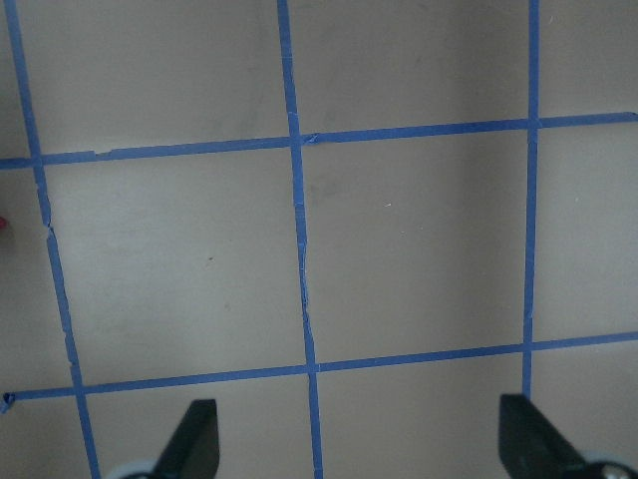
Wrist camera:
Taking depth into account, pixel (53, 223) and pixel (550, 149) are fifty centimetres apart.
Seen from the camera, pixel (550, 149) lies at a depth of forty-six centimetres.
From where the picture was taken, pixel (65, 444) is about forty-nine centimetres away.
Between pixel (70, 453) and pixel (584, 293), the distance is fifty-eight centimetres.
The image puts pixel (321, 143) at a depth of forty-five centimetres.
